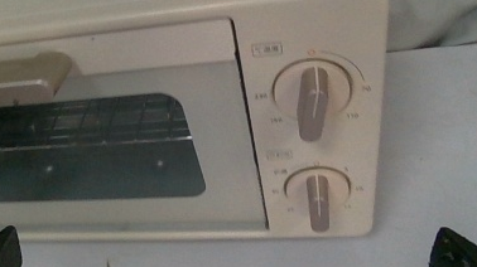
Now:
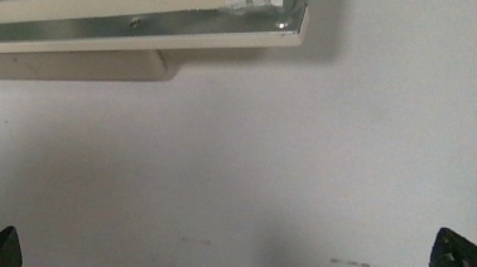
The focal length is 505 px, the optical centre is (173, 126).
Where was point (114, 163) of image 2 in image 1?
out of view
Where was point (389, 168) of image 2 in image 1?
out of view
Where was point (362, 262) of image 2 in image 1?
out of view
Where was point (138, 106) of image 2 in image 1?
out of view
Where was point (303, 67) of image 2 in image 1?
out of view
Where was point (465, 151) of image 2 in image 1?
out of view
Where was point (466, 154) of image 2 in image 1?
out of view
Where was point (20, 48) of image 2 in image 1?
out of view
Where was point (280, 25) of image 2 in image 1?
out of view
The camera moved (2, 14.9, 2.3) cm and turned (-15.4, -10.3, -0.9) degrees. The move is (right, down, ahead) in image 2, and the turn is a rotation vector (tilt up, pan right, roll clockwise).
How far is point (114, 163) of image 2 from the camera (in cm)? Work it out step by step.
Match in image 1: out of view, so can't triangulate
Depth by eye ≈ 26.2 cm
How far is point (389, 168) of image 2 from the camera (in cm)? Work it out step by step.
Match in image 1: out of view, so can't triangulate
Depth by eye ≈ 21.1 cm
